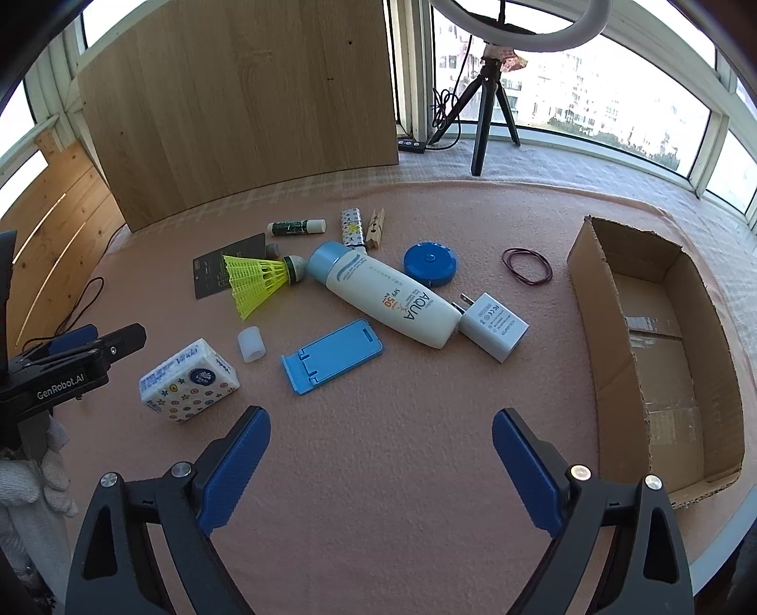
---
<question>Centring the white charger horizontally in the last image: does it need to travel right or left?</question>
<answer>left</answer>
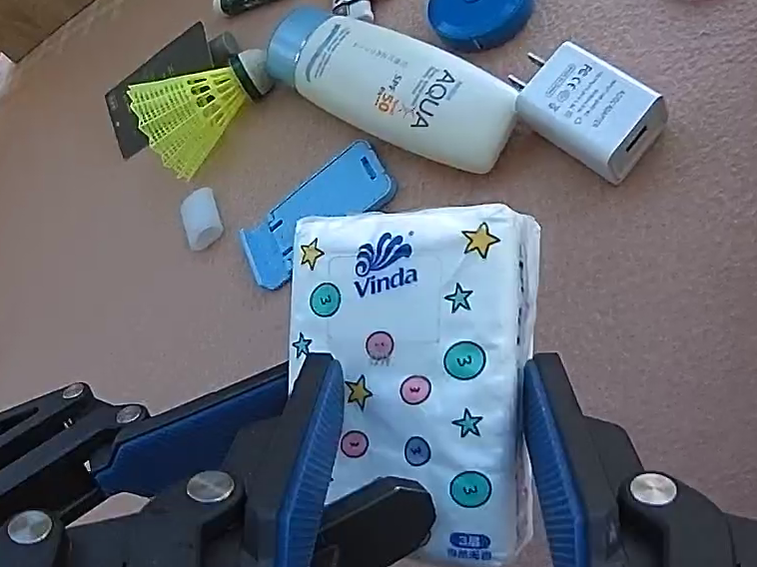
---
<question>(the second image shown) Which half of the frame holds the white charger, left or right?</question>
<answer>right</answer>
